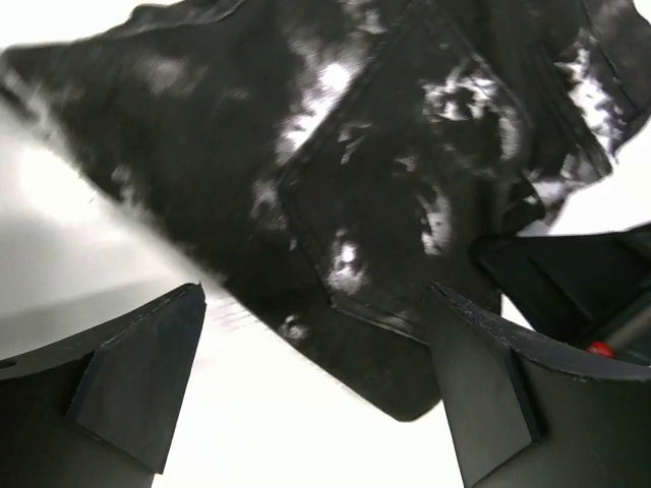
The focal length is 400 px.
Does point [299, 277] fall at a range of less than 46 cm from the camera?
yes
Camera-to-point [65, 386] range? Report lengths in cm.
~7.3 cm
the depth at point [538, 447]? Report lengths in cm.
~7.1 cm
Tell me how far into the scene point [271, 442] sits, measured from the camera. Report lengths in cm.
~24.4 cm
